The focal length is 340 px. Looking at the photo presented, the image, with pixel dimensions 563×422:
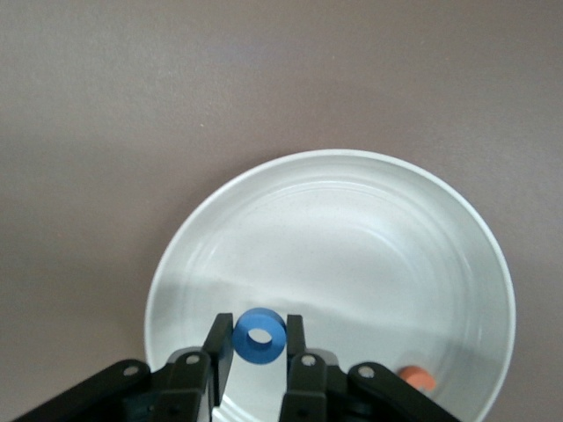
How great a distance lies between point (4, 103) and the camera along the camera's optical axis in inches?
7.25

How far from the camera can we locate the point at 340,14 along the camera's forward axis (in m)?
0.18

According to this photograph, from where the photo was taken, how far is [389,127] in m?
0.19

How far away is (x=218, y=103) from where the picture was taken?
188mm

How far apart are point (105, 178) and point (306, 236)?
11.9 centimetres

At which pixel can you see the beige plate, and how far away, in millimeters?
(352,229), 195 millimeters

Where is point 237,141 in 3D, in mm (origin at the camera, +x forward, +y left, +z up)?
(191, 26, 40)

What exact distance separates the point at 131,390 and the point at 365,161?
139 millimetres

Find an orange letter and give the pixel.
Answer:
(415, 378)

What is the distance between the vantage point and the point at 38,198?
0.19 m

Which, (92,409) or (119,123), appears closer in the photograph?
(92,409)

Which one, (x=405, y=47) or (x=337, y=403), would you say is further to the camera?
(x=405, y=47)

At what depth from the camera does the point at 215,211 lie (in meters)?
0.17

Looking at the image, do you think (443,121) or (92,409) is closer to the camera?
(92,409)

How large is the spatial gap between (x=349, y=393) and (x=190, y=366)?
53 millimetres

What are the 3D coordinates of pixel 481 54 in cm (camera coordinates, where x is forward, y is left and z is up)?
(19.0, -11.2, 8.9)

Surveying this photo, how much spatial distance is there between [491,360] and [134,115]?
0.24m

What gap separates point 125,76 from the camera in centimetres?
18.5

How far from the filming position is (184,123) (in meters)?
0.19
